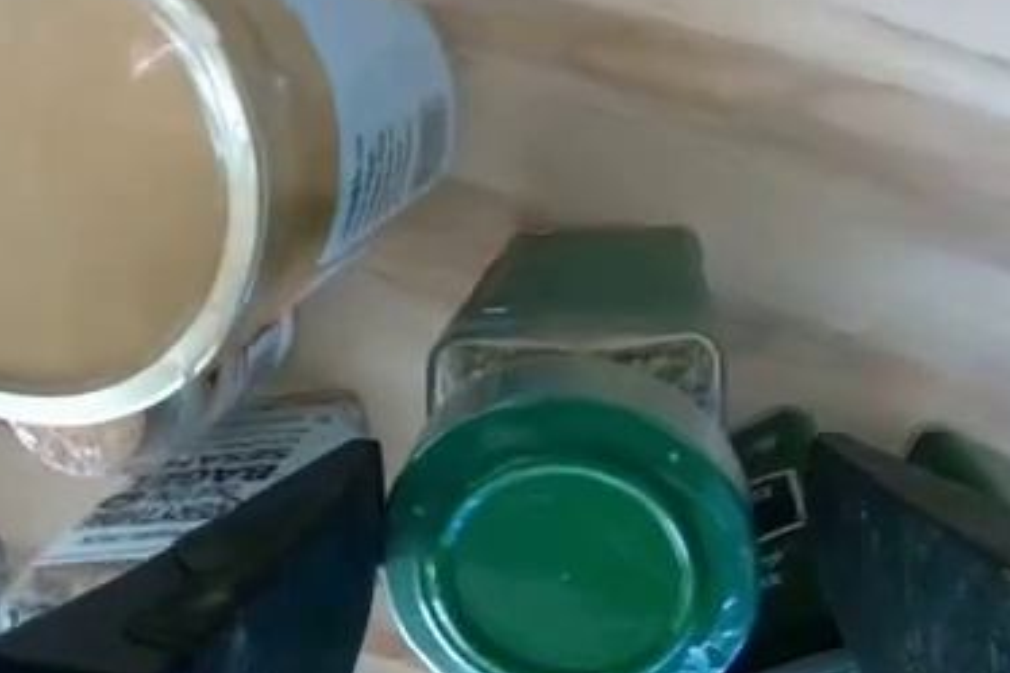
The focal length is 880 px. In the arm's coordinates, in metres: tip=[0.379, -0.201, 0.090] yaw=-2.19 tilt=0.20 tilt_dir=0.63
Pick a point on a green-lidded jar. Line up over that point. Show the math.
Green-lidded jar: pixel (571, 544)
Going straight down, the gripper lands at: (603, 473)
Gap right in the image ≈ -0.001 m
Gap up in the image ≈ 0.002 m
Image right, in the arm's axes = (cos(yaw), sin(yaw)) = (cos(-2.19), sin(-2.19)) = (-0.580, -0.814)
Image up, in the arm's axes = (-sin(yaw), cos(yaw)) = (0.814, -0.580)
Move = gap right · image right + gap up · image up = -0.001 · (-0.580, -0.814) + 0.002 · (0.814, -0.580) = (0.002, 0.000) m
New position = tip + move = (0.379, -0.201) + (0.002, 0.000) = (0.381, -0.201) m
Distance to move = √(0.002² + 0.000²) = 0.002 m
Lined up to begin with (within 0.02 m)? 0.002 < 0.02, so yes
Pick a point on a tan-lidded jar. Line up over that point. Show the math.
Tan-lidded jar: pixel (6, 150)
Going straight down, the gripper lands at: (603, 473)
Gap right in the image ≈ -0.060 m
Gap up in the image ≈ 0.042 m
Image right, in the arm's axes = (cos(yaw), sin(yaw)) = (cos(-2.19), sin(-2.19)) = (-0.580, -0.814)
Image up, in the arm's axes = (-sin(yaw), cos(yaw)) = (0.814, -0.580)
Move = gap right · image right + gap up · image up = -0.060 · (-0.580, -0.814) + 0.042 · (0.814, -0.580) = (0.069, 0.024) m
New position = tip + move = (0.379, -0.201) + (0.069, 0.024) = (0.448, -0.177) m
Distance to move = √(0.069² + 0.024²) = 0.073 m
Lined up to begin with (within 0.02 m)? 0.073 ≥ 0.02, so no
